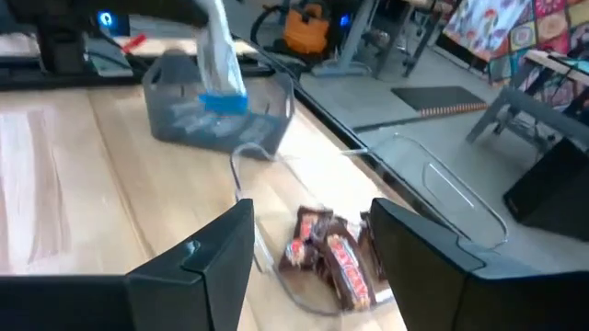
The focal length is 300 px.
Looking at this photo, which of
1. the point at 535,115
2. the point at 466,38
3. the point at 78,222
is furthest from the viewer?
the point at 466,38

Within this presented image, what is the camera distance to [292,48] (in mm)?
3017

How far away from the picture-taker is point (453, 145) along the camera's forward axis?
2.548m

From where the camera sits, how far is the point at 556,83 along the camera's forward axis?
2362 millimetres

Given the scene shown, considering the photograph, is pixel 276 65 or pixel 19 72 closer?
pixel 19 72

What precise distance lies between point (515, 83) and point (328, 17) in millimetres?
1753

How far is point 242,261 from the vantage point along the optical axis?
0.282 feet

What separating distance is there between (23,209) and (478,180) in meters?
2.542

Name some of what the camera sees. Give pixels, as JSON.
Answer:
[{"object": "grey bin", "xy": [216, 116]}]

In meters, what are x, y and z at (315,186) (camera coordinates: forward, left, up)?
(0.430, -0.031, -0.032)

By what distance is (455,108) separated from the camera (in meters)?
3.157

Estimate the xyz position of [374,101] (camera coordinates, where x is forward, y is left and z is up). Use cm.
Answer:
(279.8, -75.1, 58.1)

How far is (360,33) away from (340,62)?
32.9 cm

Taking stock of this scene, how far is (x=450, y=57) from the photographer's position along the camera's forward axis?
4507 millimetres

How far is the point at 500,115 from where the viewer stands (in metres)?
2.657

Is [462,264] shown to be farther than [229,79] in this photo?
No

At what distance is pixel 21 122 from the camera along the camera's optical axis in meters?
0.367

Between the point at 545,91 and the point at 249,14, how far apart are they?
9.915 ft
